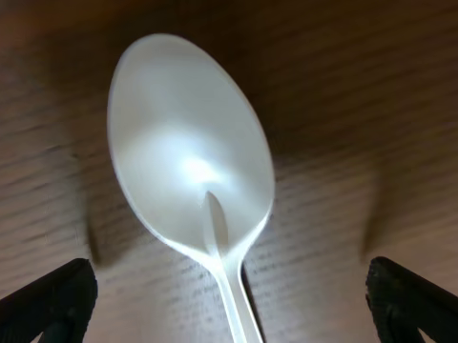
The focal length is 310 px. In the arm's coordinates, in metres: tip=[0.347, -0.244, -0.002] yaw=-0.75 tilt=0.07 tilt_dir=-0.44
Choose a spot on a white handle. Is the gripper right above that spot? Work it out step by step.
White handle: at (241, 319)
Where the gripper would land: (224, 278)
Gap right in the image ≈ 0.006 m
Gap up in the image ≈ -0.024 m
Image right, in the arm's axes = (cos(yaw), sin(yaw)) = (cos(-0.75), sin(-0.75)) = (0.732, -0.682)
Image up, in the arm's axes = (-sin(yaw), cos(yaw)) = (0.682, 0.732)
Move = gap right · image right + gap up · image up = 0.006 · (0.732, -0.682) + (-0.024) · (0.682, 0.732) = (-0.012, -0.022) m
Goal = tip + move = (0.347, -0.244) + (-0.012, -0.022) = (0.335, -0.266) m
Length of the move = √((-0.012)² + (-0.022)²) = 0.025 m
Lined up (within 0.02 m)? 0.025 ≥ 0.02, so no
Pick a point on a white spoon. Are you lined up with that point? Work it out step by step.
White spoon: at (188, 147)
Where the gripper would land: (224, 278)
Gap right in the image ≈ -0.010 m
Gap up in the image ≈ 0.043 m
Image right, in the arm's axes = (cos(yaw), sin(yaw)) = (cos(-0.75), sin(-0.75)) = (0.732, -0.682)
Image up, in the arm's axes = (-sin(yaw), cos(yaw)) = (0.682, 0.732)
Move = gap right · image right + gap up · image up = -0.010 · (0.732, -0.682) + 0.043 · (0.682, 0.732) = (0.022, 0.038) m
Goal = tip + move = (0.347, -0.244) + (0.022, 0.038) = (0.369, -0.206) m
Length of the move = √(0.022² + 0.038²) = 0.044 m
Lined up (within 0.02 m)? 0.044 ≥ 0.02, so no
